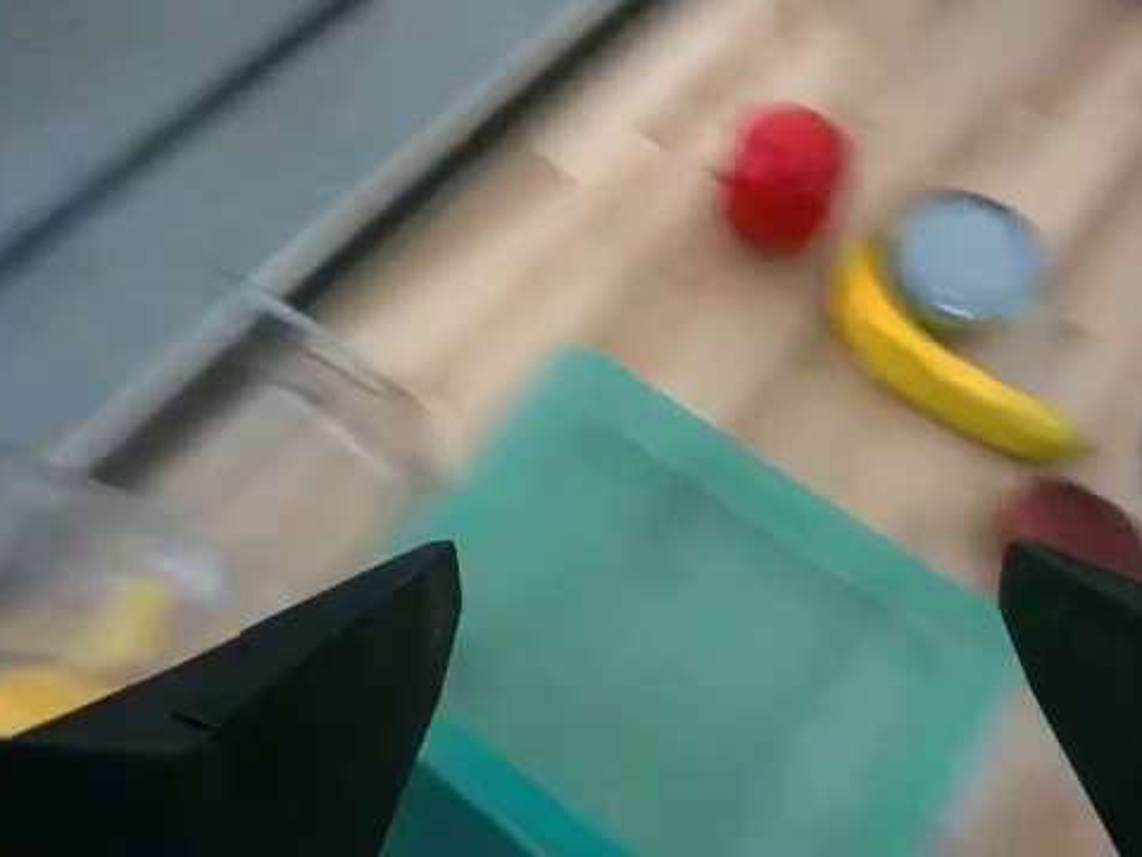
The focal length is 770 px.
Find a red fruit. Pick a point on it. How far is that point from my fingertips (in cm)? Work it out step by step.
Where the fingertips would meet: at (737, 569), depth ≈ 11.0 cm
Red fruit: at (783, 177), depth ≈ 40.6 cm
Ahead = object depth − fingertip depth = 40.6 − 11.0 = 29.6 cm
Right of the fingertips ≈ 5.2 cm
Down from the fingertips ≈ -15.5 cm
Distance = √(ahead² + right² + down²) = √(29.6² + 5.2² + (-15.5)²) = 33.8 cm
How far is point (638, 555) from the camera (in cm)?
40.7
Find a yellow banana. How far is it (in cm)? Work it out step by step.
Position in the image: (995, 413)
Opposite edges: (836, 276), (1041, 461)
Apparent size = √((1041 − 836)² + (461 − 276)²) = 276 px
Actual size ≈ 15.1 cm
Distance from the camera = focal length × actual size / apparent size = 770 × 15.1 / 276 = 42.1 cm
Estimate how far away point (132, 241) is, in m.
1.425
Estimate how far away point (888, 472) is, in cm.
42.6
